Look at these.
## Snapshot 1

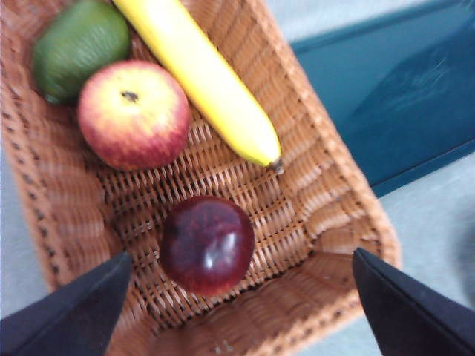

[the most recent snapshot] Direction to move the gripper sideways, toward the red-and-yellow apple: left.
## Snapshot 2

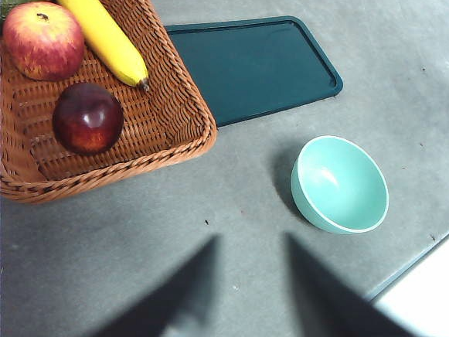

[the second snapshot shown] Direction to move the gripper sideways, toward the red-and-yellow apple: left.
